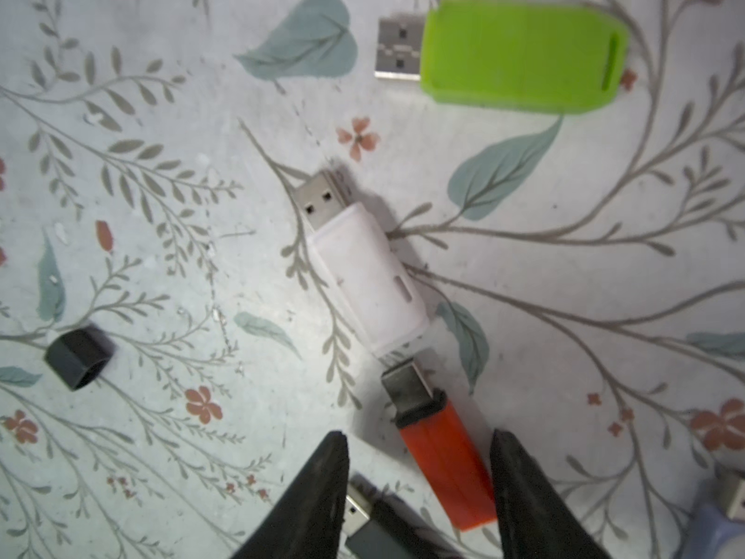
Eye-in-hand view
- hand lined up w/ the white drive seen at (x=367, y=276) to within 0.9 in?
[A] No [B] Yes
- A
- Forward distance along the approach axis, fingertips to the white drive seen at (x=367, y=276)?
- 0.5 in
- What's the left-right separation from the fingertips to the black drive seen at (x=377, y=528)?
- 0.6 in left
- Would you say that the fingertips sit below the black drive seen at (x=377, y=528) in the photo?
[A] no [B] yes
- A
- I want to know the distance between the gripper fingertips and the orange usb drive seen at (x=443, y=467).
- 0.3 in
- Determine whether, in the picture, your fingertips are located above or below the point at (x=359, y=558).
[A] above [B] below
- A
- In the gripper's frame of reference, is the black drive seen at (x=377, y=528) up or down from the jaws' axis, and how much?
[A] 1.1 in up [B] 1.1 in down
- B
